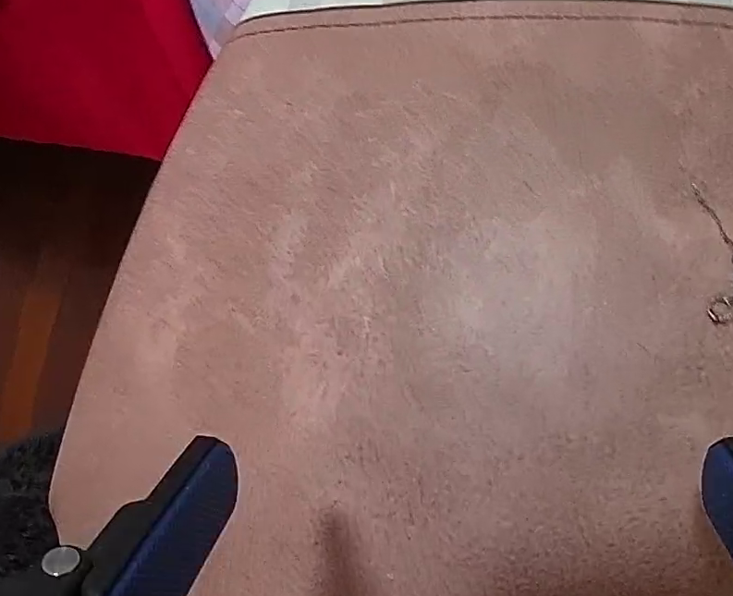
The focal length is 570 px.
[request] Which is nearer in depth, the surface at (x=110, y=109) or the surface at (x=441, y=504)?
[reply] surface at (x=441, y=504)
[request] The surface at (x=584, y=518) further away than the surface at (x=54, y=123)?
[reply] no
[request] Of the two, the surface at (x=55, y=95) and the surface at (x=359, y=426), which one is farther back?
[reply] surface at (x=55, y=95)
